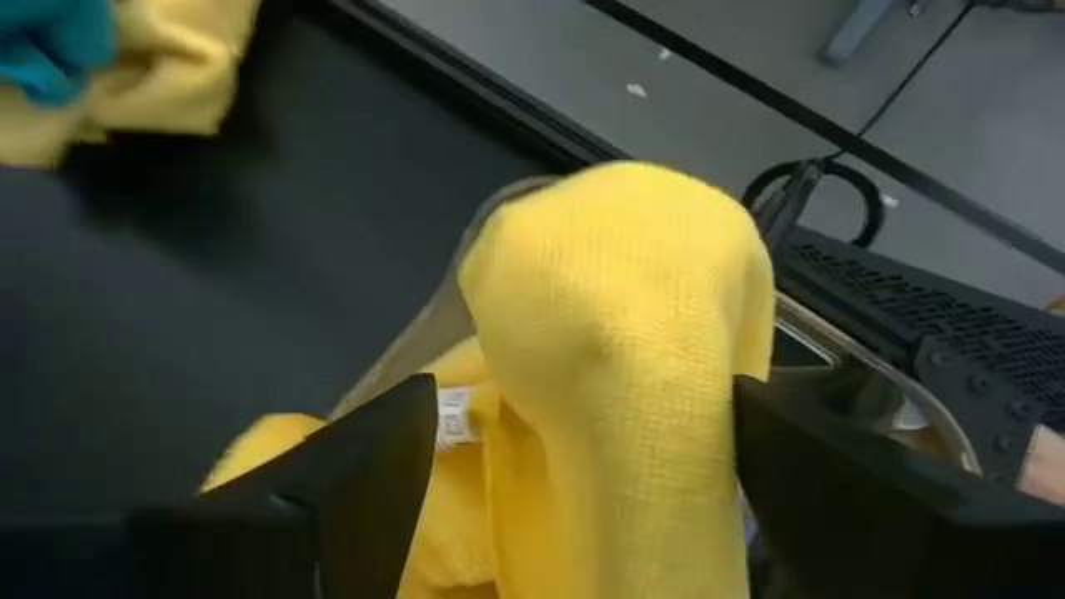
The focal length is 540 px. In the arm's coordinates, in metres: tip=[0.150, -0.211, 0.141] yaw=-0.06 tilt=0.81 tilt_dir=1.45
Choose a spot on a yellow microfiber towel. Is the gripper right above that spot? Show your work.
Yellow microfiber towel: pixel (674, 298)
Spot straight below the gripper: (588, 394)
Offset right in the picture ≈ 0.013 m
Offset up in the picture ≈ 0.013 m
Picture right, in the arm's axes = (cos(yaw), sin(yaw)) = (cos(-0.06), sin(-0.06)) = (0.998, -0.060)
Picture up, in the arm's axes = (-sin(yaw), cos(yaw)) = (0.060, 0.998)
Move = offset right × picture right + offset up × picture up = 0.013 × (0.998, -0.060) + 0.013 × (0.060, 0.998) = (0.014, 0.012) m
New position = tip + move = (0.150, -0.211) + (0.014, 0.012) = (0.164, -0.199) m
Length of the move = √(0.014² + 0.012²) = 0.018 m
Lined up (within 0.02 m)? 0.018 < 0.02, so yes
